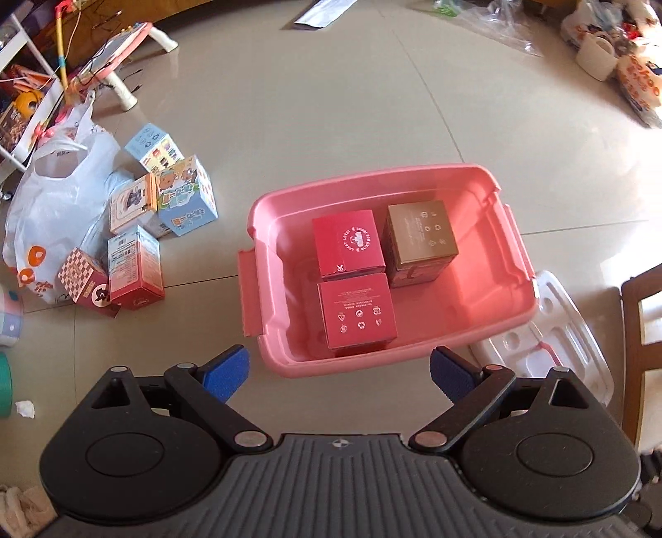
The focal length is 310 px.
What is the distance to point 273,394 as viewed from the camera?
39.5 cm

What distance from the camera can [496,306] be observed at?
32.8 cm

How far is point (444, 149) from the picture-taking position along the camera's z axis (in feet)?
1.672

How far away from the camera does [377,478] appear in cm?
4.9

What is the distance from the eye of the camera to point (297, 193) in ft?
1.024

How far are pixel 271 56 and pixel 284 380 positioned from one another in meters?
0.754

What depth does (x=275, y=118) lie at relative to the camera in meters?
0.553

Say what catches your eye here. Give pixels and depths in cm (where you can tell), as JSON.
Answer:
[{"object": "round white logo", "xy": [348, 242], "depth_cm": 33.1}, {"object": "pink bin", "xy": [513, 248], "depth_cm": 28.5}, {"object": "gold-topped box", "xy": [422, 234], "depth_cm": 33.2}, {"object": "white plastic bag", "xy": [54, 207]}]

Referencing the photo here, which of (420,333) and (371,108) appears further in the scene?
(371,108)

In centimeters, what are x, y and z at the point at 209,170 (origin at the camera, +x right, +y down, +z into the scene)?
(-24.2, -19.6, 51.9)

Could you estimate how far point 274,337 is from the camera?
0.912 feet

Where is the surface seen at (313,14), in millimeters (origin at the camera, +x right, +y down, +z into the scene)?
(-76, -792, 685)

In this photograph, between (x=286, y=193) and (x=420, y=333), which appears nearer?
(x=286, y=193)

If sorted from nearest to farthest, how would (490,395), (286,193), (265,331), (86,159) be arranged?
(490,395) < (265,331) < (286,193) < (86,159)

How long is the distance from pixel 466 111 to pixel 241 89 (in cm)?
50.6

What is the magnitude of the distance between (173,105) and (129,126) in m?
0.136

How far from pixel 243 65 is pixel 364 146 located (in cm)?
43.6

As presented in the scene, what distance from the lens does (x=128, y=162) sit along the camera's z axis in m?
0.501
